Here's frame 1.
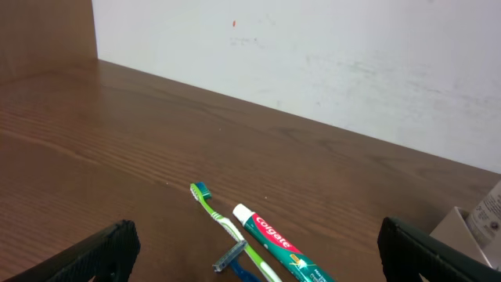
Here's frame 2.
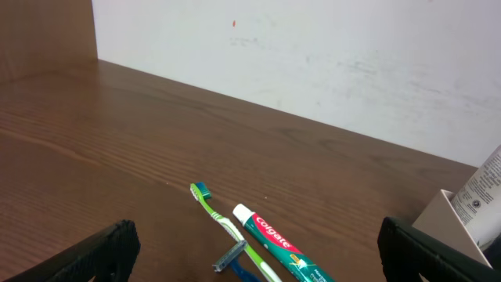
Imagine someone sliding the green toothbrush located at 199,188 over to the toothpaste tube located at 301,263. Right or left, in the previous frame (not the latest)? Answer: right
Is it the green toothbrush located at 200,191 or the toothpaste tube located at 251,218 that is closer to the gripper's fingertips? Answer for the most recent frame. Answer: toothpaste tube
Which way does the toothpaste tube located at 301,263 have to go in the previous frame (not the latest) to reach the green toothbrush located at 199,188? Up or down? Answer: up
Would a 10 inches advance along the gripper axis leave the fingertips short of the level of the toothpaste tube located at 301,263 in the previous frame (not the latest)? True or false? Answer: False
